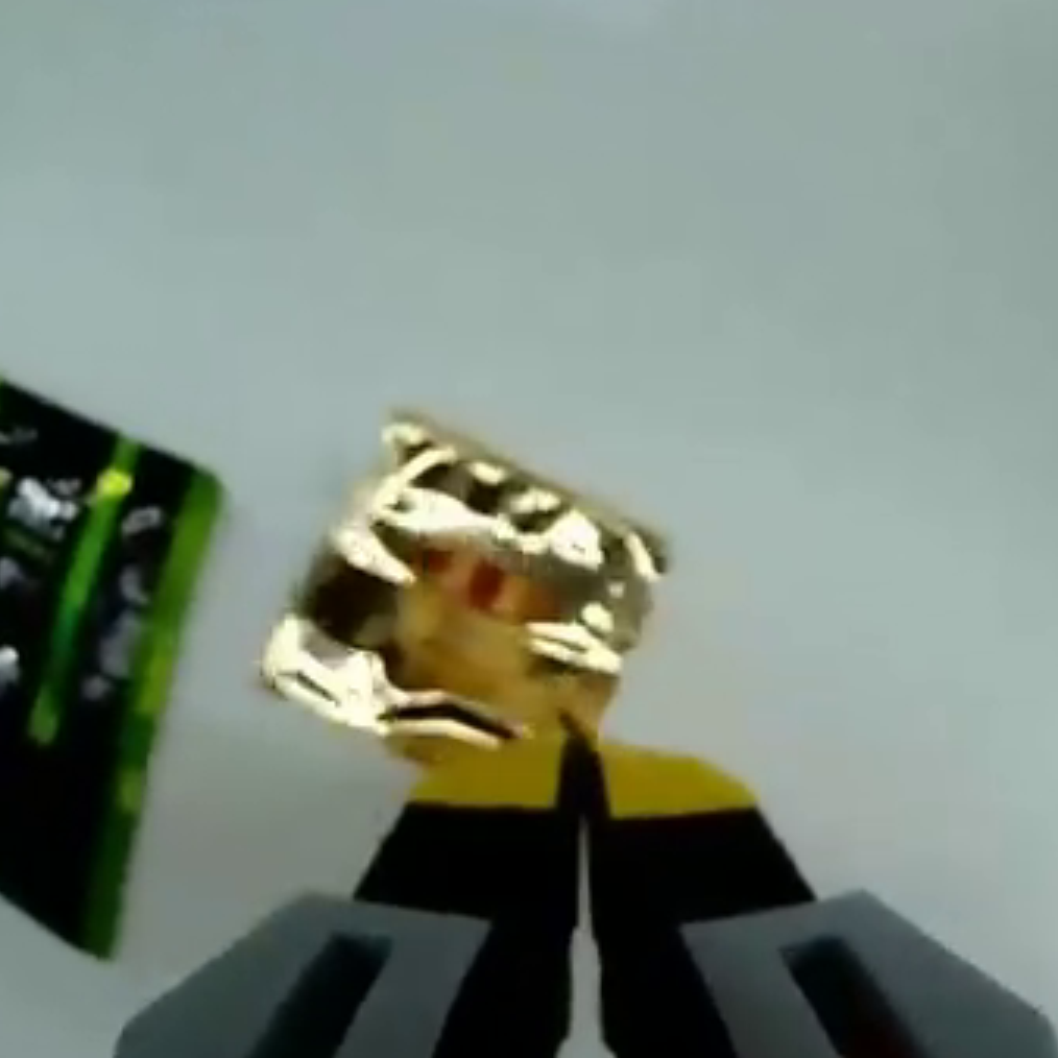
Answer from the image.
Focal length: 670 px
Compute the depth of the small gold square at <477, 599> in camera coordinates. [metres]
About 0.130 m.

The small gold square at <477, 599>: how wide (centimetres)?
About 6.6 cm.

